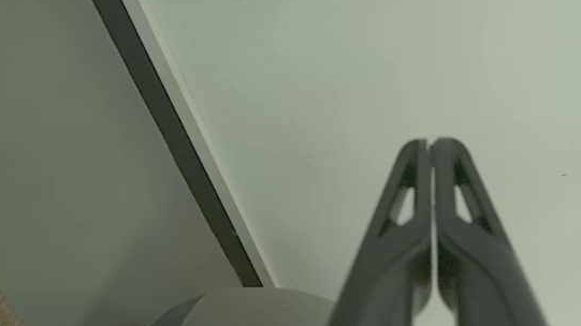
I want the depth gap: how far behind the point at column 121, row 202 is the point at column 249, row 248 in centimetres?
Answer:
Roughly 20.8 cm.
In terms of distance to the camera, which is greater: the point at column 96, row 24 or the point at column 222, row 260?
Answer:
The point at column 222, row 260.
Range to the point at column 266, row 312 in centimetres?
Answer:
Roughly 70.9 cm.
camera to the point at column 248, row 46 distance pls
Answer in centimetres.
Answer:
Roughly 73.4 cm.
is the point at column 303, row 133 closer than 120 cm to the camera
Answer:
Yes.
